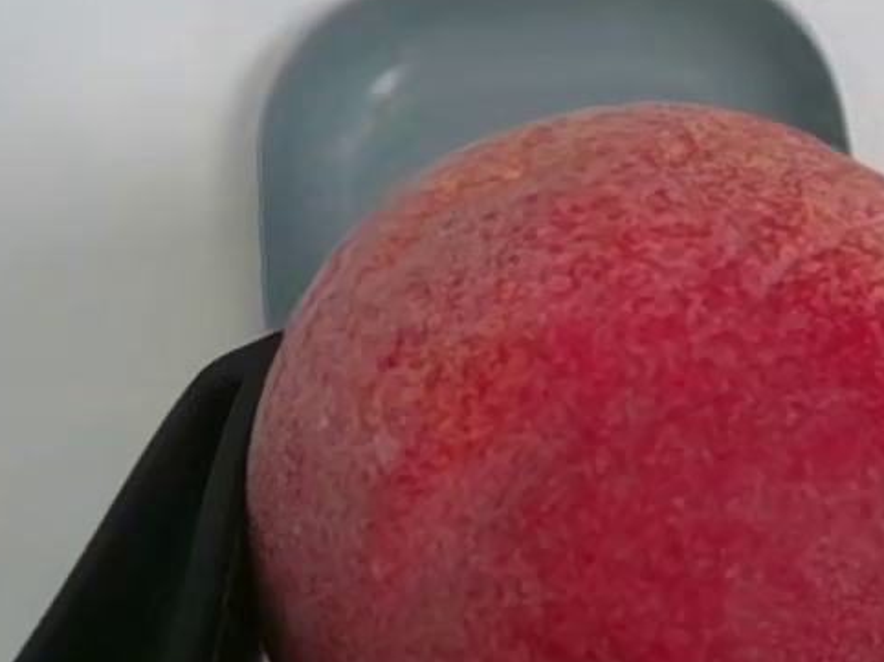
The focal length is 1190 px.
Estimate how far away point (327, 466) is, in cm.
8.6
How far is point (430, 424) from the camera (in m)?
0.082
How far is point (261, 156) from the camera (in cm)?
27.2
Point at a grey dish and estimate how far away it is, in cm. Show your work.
Position in the image: (540, 54)
Endpoints: (258, 176), (790, 11)
Size in the image = √((790 - 258)² + (176 - 11)²) = 557 px
Actual size ≈ 13.0 cm
Depth = focal length × actual size / size in the image = 1190 × 13.0 / 557 = 27.8 cm
